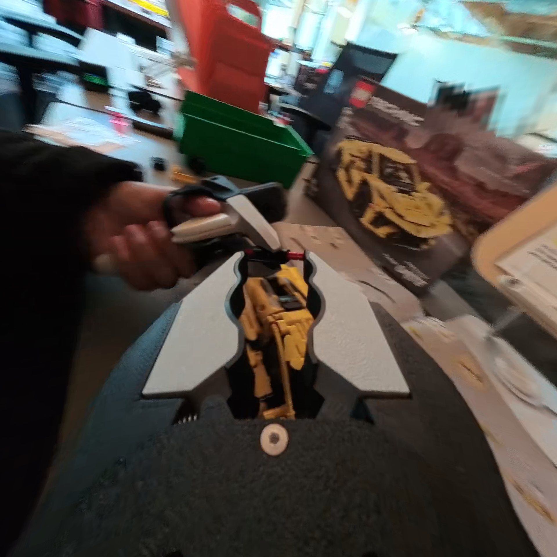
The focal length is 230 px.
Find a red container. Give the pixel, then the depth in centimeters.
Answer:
(223,54), 80.8 centimeters

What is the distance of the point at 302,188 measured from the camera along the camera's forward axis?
0.658 metres

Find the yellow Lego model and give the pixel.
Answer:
[271,319]

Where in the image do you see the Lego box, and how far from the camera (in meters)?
[392,195], 0.463 meters

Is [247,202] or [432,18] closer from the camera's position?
[247,202]

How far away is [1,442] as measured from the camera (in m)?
0.143

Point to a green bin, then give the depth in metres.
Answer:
(241, 138), 0.487 metres

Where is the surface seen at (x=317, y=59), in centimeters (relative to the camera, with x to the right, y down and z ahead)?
(67.8, -376.8, 402.8)

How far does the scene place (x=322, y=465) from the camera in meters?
0.046

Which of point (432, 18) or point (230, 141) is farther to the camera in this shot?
point (432, 18)

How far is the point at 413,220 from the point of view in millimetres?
439

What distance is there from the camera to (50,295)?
0.738ft

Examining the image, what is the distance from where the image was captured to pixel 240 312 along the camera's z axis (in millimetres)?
107

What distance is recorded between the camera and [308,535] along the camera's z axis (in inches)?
1.50

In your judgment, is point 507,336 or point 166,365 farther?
point 507,336

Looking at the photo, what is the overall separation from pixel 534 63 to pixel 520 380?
15.732ft

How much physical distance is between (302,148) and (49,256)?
55.5cm

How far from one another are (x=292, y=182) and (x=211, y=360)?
0.602 metres

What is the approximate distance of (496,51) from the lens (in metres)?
3.154

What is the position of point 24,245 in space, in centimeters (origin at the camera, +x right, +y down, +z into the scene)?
(-22.7, -2.9, 20.8)

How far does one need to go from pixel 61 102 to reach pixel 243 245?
0.665 m
